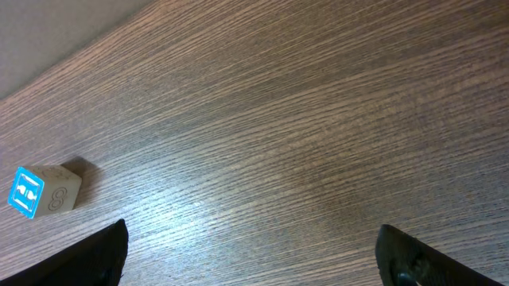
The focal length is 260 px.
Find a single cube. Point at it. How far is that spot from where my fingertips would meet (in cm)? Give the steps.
Where the fingertips would meet: pixel (251, 236), depth ≈ 9.5 cm
Single cube: pixel (44, 191), depth ≈ 17.7 cm
Ahead = object depth − fingertip depth = 17.7 − 9.5 = 8.2 cm
Right of the fingertips ≈ -14.4 cm
Down from the fingertips ≈ -0.1 cm
Distance = √(ahead² + right² + down²) = √(8.2² + (-14.4)² + (-0.1)²) = 16.6 cm
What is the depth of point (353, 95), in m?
0.154
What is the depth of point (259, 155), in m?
0.167
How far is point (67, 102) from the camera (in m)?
0.212
